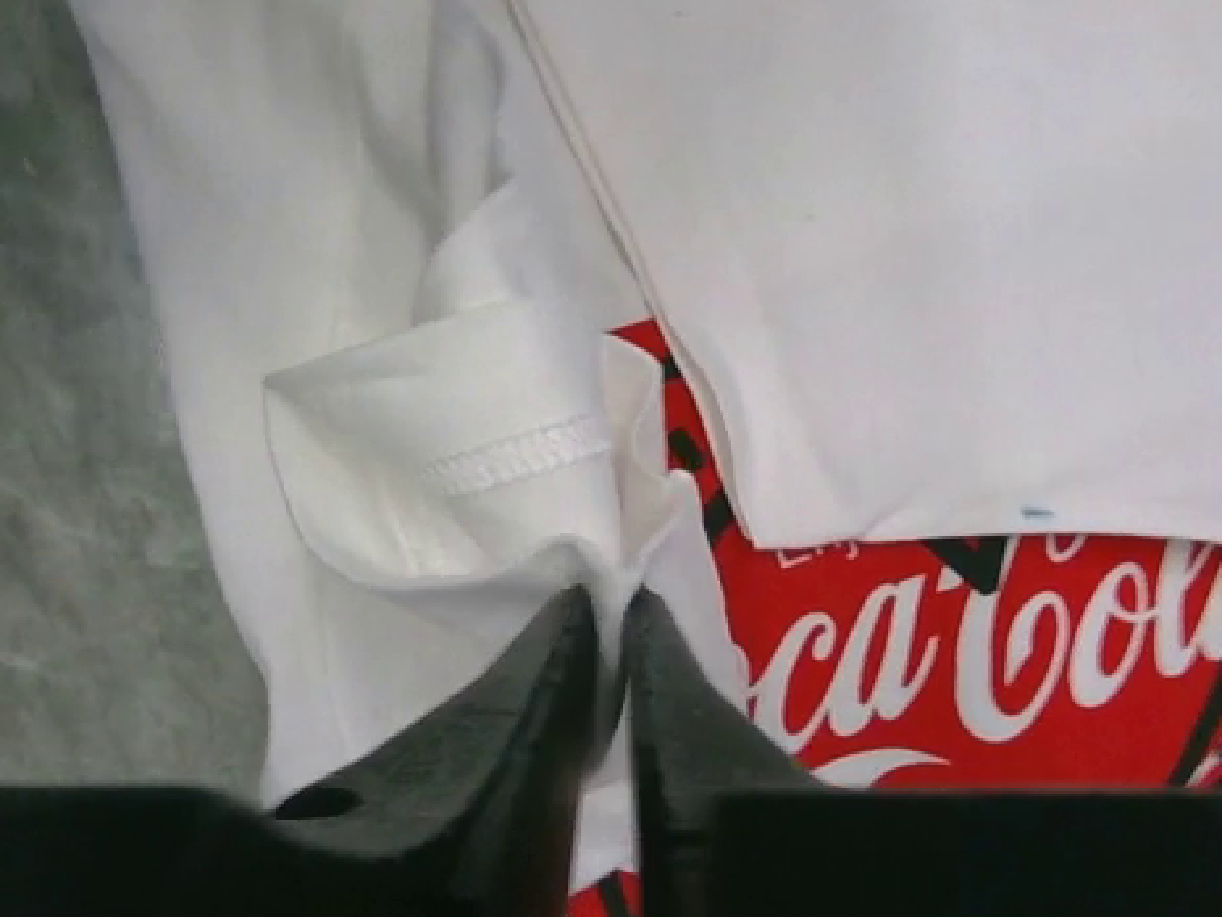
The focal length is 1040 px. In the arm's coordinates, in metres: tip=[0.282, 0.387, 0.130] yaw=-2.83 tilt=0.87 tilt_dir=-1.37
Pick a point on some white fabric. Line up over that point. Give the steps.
White fabric: pixel (1005, 172)
Going straight down, the gripper lands at: (606, 616)
Offset right in the picture ≈ 0.114 m
Offset up in the picture ≈ 0.100 m
Picture right, in the arm's axes = (cos(yaw), sin(yaw)) = (cos(-2.83), sin(-2.83)) = (-0.952, -0.307)
Picture up, in the arm's axes = (-sin(yaw), cos(yaw)) = (0.307, -0.952)
Move = offset right × picture right + offset up × picture up = 0.114 × (-0.952, -0.307) + 0.100 × (0.307, -0.952) = (-0.078, -0.130) m
New position = tip + move = (0.282, 0.387) + (-0.078, -0.130) = (0.204, 0.257) m
Distance to move = √((-0.078)² + (-0.130)²) = 0.152 m
Lined up before the move (within 0.02 m)? 0.152 ≥ 0.02, so no
